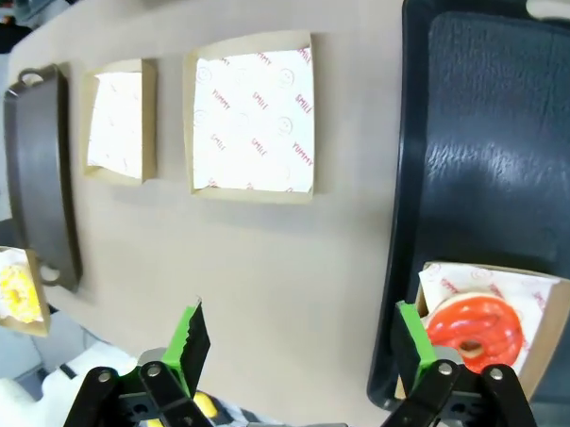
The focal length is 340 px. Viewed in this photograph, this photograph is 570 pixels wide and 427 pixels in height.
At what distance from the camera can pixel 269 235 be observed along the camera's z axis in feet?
1.114

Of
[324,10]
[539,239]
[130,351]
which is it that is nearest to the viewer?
[539,239]

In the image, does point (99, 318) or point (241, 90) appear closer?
point (241, 90)

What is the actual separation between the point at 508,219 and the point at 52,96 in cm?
64.6

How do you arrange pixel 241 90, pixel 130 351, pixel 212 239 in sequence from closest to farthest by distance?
pixel 241 90 < pixel 212 239 < pixel 130 351

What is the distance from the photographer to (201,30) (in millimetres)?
319

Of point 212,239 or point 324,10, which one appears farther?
point 212,239

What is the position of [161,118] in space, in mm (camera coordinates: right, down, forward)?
(-141, -109, 365)

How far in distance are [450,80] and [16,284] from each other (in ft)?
1.965

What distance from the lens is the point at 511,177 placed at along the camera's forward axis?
0.748ft

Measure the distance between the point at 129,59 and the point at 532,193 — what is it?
1.466ft

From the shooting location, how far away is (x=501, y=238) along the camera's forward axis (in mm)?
242

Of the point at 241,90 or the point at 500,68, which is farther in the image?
the point at 241,90

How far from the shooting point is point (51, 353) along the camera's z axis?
2.730 metres

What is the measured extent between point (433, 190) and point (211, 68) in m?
0.241

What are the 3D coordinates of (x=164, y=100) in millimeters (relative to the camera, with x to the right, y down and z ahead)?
(-136, -128, 358)

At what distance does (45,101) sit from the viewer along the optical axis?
1.550 feet

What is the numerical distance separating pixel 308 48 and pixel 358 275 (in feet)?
0.692

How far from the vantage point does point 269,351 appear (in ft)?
1.239

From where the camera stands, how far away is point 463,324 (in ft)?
0.776

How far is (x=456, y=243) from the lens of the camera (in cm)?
26.0

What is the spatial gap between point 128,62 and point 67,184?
0.789 ft

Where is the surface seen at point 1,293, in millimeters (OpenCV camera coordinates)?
(-453, 125, 400)
